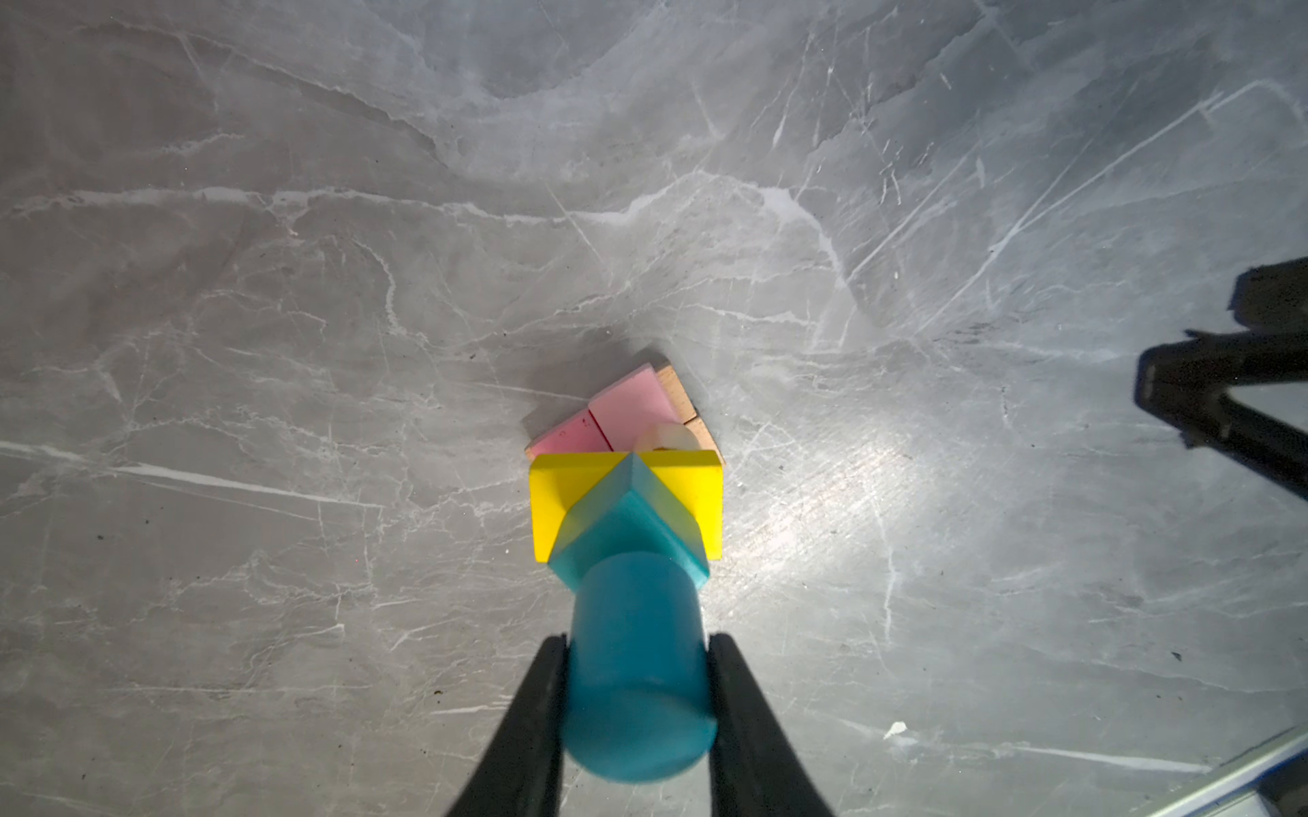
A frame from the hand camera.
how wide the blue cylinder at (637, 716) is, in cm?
approximately 2.5 centimeters

